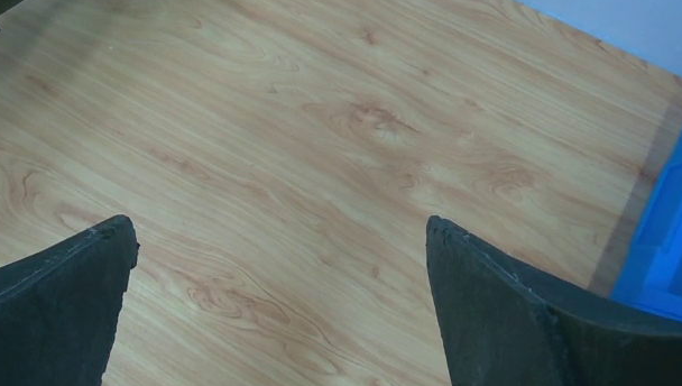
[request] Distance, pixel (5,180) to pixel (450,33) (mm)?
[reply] Looks like 396 millimeters.
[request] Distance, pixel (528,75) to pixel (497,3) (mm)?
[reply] Looks like 69 millimeters.
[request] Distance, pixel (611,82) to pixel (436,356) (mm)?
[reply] Looks like 265 millimeters.
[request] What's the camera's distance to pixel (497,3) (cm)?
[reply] It's about 41.9 centimeters away.
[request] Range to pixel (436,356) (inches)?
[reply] 14.8 inches or so.
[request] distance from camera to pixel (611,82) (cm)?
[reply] It's 41.4 centimeters away.
